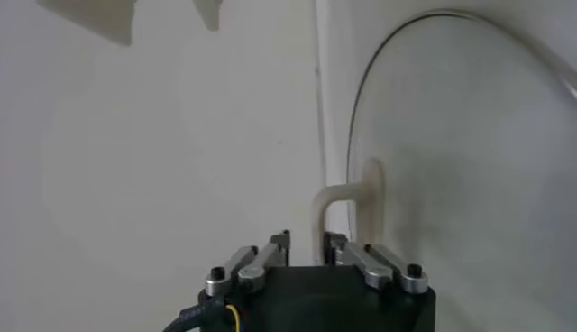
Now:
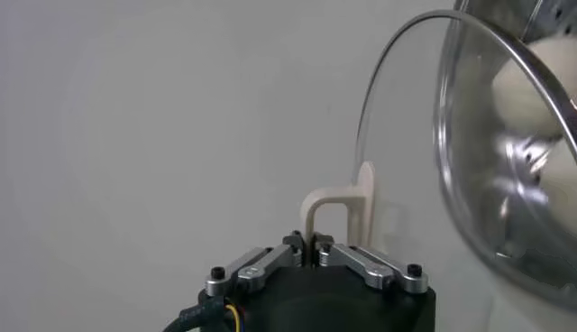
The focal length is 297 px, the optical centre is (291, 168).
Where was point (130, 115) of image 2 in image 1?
out of view
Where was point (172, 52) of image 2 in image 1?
out of view
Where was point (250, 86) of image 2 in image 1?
out of view
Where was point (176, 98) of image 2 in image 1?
out of view
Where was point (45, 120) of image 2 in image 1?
out of view
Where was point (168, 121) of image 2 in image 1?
out of view
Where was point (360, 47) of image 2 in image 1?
out of view
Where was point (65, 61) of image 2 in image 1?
out of view
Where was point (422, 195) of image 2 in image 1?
[218, 75]
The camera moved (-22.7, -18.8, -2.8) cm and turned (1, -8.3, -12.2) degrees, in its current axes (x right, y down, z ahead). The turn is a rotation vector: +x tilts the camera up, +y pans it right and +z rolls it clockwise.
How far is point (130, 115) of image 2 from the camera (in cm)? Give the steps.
Same point in image 1: out of view, so can't triangulate
Estimated depth ≈ 49.0 cm
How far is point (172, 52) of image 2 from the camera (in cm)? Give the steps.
Same point in image 1: out of view, so can't triangulate
Estimated depth ≈ 47.3 cm
